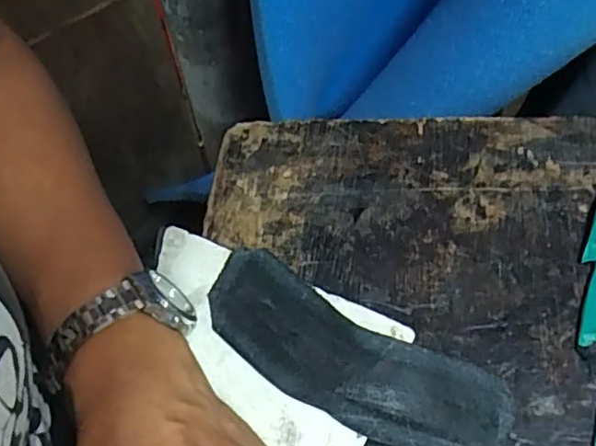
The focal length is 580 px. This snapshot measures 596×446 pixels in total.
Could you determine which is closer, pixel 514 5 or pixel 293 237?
pixel 293 237

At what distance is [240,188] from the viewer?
362mm

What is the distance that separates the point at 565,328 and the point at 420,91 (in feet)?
0.77

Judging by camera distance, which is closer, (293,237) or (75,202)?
(75,202)

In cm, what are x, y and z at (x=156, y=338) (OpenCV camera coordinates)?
(-5.8, 4.7, 23.7)

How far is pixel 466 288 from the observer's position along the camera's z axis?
0.31 m

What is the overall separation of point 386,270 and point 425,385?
0.08m

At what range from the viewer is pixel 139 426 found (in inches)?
8.29

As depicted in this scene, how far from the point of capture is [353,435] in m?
0.25

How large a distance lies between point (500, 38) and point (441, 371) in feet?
0.78

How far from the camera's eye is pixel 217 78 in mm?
1011

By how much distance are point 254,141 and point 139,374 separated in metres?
0.20

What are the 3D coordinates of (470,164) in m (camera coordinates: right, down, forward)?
(0.105, -0.036, 0.358)

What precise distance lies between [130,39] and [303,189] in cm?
67.4

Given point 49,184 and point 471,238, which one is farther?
point 471,238

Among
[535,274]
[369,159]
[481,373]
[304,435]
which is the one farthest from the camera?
[369,159]

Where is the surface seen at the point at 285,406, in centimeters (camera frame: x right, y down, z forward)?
(-0.6, 8.2, 25.8)

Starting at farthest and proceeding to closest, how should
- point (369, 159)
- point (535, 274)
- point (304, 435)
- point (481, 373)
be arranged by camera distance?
point (369, 159) > point (535, 274) > point (481, 373) > point (304, 435)

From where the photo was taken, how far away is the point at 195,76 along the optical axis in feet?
3.35

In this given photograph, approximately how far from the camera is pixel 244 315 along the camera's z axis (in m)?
0.28

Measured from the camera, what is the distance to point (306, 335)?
0.903 feet

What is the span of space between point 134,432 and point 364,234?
0.17 meters

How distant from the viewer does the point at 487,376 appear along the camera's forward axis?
275mm
